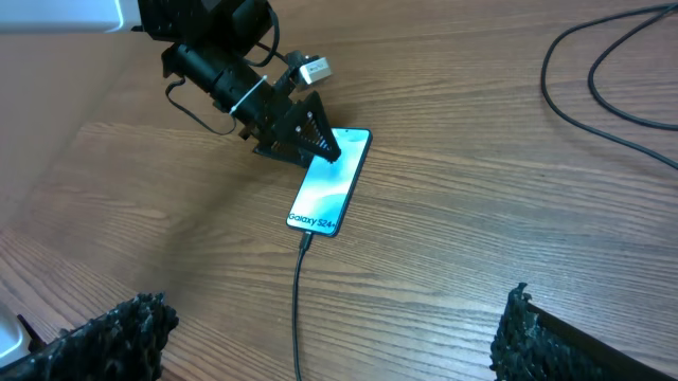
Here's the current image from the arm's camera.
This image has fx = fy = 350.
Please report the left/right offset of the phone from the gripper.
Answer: 1.6 cm left
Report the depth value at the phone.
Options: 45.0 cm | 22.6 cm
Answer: 45.0 cm
